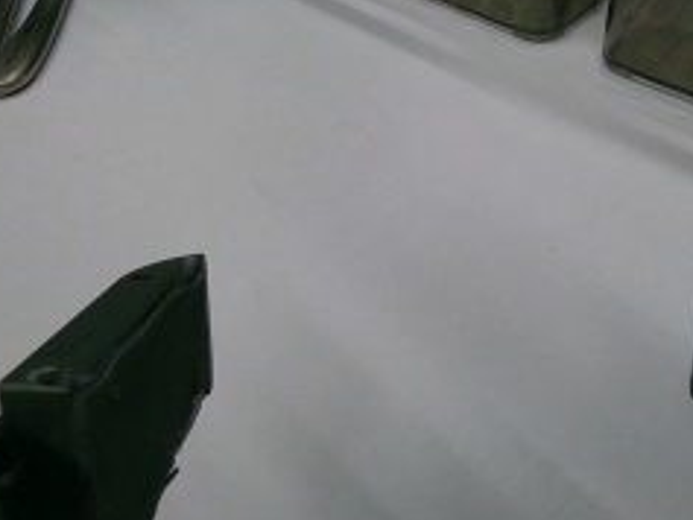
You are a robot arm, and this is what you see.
Estimate the distance between the camera and the forks seen at (1, 27). I need it in centimetres. Just the number.
Answer:
27.8
How far apart are the spot at pixel (74, 390) and the forks seen at (1, 27) in real space, point to point in centimetres? Just the number.
Answer:
27.3
In this picture, how far from the camera is the spot at pixel (448, 489) in centimetres? Just the number.
Answer:
12.6
depth from camera for the spot at pixel (369, 162)
I need it in centimetres. Just the number.
Answer:
19.3
From the camera's point of view, is the spot at pixel (276, 182) more than 30 centimeters away? True or false?
Answer:
False.
Of the spot at pixel (65, 24) and the spot at pixel (665, 436), which sits deeper in the scene?
Answer:
spot at pixel (65, 24)
